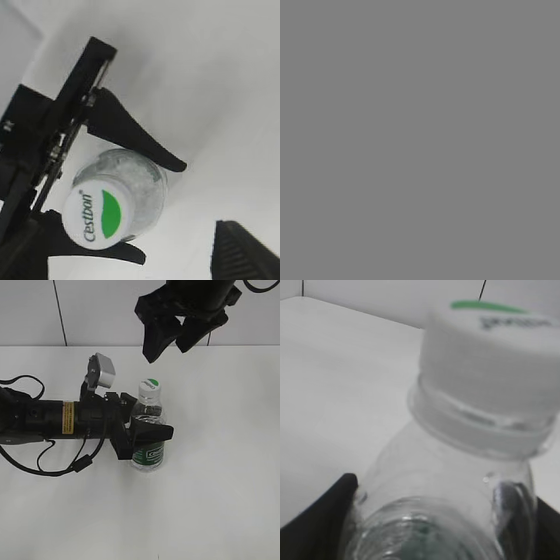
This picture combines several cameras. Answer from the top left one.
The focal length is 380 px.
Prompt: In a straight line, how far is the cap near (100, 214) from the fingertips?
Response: 46 millimetres

